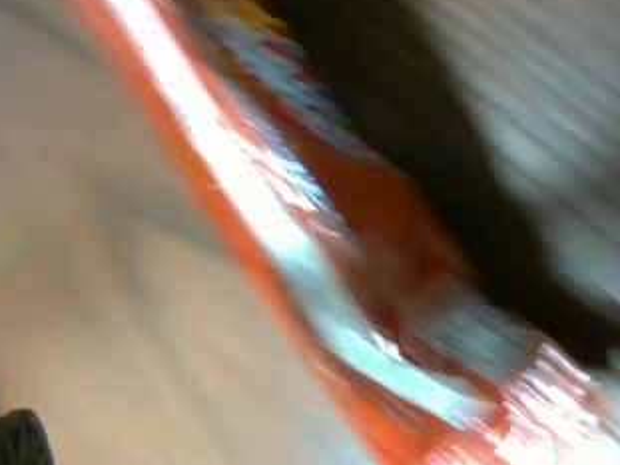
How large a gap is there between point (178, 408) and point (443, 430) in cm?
11.1

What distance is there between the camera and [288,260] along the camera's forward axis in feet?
0.344

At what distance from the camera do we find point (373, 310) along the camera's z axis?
0.099 meters

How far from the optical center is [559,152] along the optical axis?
0.320 feet

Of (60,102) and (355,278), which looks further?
(60,102)

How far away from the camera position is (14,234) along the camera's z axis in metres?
0.240

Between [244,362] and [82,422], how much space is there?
103mm

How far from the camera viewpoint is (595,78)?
0.300 feet

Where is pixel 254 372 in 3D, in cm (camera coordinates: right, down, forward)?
(-1.3, 3.5, 16.4)

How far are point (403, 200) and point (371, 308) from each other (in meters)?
0.020

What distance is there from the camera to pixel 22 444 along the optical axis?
0.093 metres

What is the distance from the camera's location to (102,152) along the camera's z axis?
0.614ft

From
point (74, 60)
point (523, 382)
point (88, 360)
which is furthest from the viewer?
point (88, 360)

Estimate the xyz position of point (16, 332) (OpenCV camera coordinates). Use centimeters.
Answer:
(-11.3, 3.8, 26.0)

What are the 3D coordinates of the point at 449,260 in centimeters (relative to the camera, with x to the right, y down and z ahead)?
(2.3, 0.5, 10.6)

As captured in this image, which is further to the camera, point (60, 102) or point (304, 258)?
point (60, 102)

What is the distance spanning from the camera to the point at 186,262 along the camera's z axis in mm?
172

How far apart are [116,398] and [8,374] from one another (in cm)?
8.6

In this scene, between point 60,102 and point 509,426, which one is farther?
point 60,102

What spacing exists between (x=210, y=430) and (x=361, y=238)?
0.106 meters

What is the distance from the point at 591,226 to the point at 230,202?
0.190 ft

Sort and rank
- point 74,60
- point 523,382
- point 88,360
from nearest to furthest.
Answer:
point 523,382 → point 74,60 → point 88,360

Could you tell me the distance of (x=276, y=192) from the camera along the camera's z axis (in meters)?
0.102
